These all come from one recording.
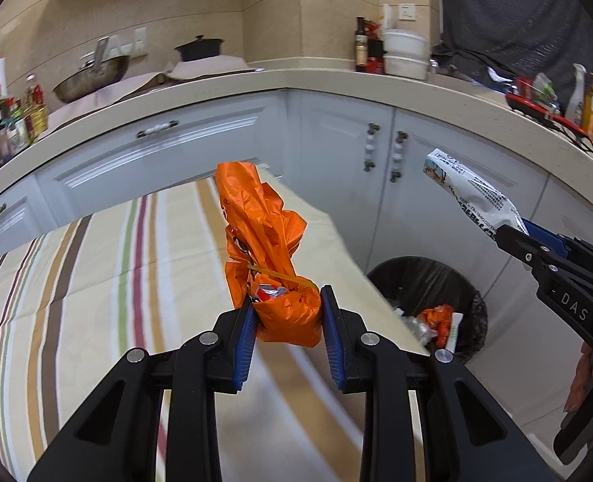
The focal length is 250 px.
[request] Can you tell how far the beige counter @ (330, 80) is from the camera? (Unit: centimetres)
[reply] 50.7 cm
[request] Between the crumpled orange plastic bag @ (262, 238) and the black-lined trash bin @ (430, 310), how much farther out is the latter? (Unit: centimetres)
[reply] 34.8 cm
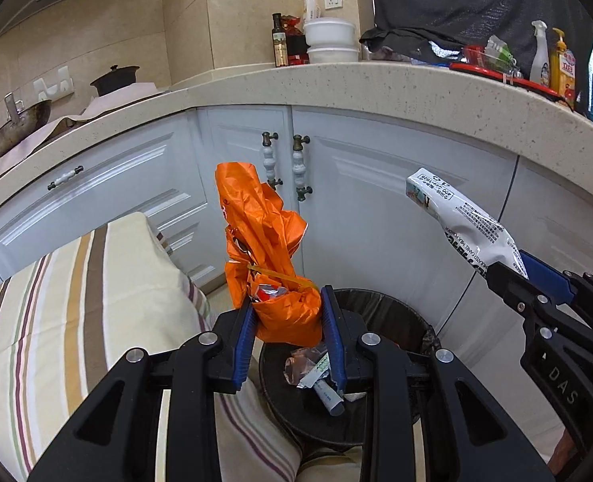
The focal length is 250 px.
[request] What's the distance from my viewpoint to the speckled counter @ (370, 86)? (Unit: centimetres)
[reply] 22.3 cm
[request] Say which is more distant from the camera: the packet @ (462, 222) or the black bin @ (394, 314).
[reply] The black bin
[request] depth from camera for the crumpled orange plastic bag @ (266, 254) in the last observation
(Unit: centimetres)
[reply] 10.4 cm
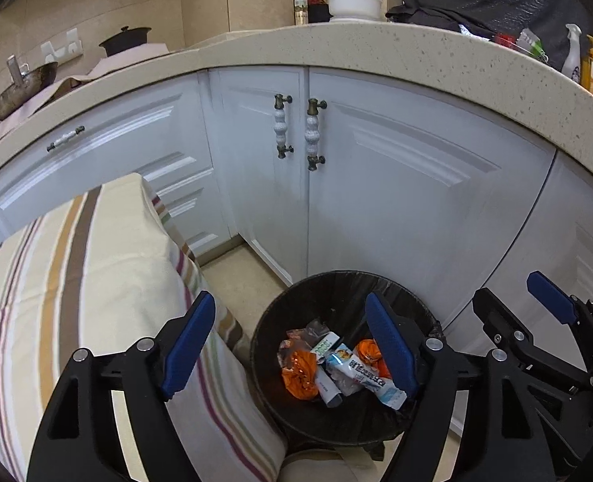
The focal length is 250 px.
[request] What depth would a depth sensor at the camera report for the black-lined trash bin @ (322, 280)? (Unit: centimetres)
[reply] 39.7 cm
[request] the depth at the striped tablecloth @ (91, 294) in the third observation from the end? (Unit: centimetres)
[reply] 21.5 cm
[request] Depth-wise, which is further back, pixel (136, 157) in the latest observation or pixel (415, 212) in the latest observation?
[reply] Pixel (136, 157) in the latest observation
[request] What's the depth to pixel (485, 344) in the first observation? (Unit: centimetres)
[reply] 43.0 cm
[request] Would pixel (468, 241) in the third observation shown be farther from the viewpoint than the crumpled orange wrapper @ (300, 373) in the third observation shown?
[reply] No
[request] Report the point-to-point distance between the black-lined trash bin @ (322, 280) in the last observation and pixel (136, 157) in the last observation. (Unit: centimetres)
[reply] 57.3 cm
